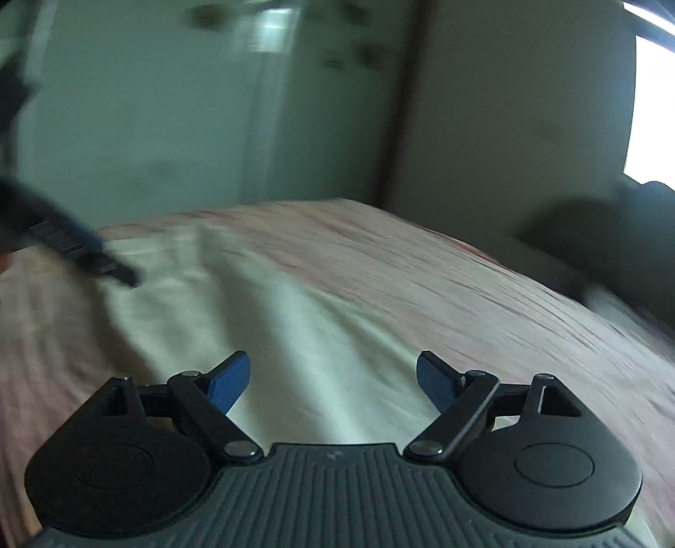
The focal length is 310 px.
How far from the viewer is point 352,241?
1.967ft

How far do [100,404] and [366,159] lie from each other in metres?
1.611

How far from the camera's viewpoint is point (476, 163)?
1.339m

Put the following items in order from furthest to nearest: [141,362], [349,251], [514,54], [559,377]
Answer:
[514,54]
[349,251]
[559,377]
[141,362]

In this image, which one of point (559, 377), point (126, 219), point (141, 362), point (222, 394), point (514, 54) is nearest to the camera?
point (222, 394)

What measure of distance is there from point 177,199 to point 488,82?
145.3cm

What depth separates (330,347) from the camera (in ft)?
0.978

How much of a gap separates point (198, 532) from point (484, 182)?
5.195 ft

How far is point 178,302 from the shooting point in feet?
0.976

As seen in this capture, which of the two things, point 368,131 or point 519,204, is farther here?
point 368,131

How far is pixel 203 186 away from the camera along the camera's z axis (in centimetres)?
88.4

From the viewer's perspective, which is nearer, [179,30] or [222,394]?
[222,394]

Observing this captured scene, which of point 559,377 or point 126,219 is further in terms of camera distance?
point 126,219

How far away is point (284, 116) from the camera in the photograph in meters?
1.014

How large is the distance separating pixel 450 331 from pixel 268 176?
2.997ft

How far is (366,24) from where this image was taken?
3.446 feet

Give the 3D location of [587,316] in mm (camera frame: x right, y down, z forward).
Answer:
(587, 83, 551)

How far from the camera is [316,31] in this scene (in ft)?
2.960

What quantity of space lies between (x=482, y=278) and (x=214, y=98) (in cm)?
85.7

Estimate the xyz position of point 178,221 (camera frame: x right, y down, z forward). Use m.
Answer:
(-0.269, -0.103, 0.496)

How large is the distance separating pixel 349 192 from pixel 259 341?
1.360 meters

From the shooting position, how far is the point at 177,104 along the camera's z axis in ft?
2.264

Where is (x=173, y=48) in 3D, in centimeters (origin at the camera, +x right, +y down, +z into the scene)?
(-42.5, -61.6, 58.4)
